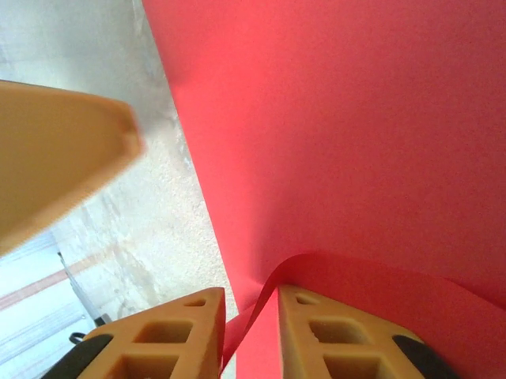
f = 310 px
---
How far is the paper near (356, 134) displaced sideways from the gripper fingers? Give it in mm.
right 19
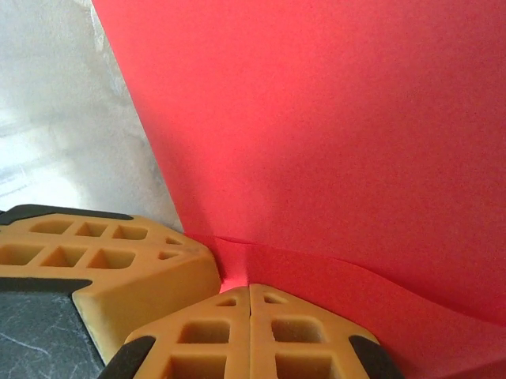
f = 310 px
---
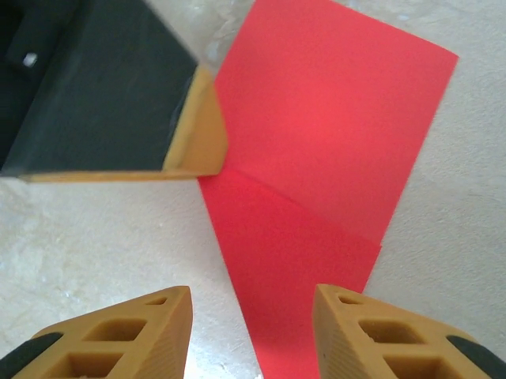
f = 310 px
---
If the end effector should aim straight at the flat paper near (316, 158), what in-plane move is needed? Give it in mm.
right 31, up 16
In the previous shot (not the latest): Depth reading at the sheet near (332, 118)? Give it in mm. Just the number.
55
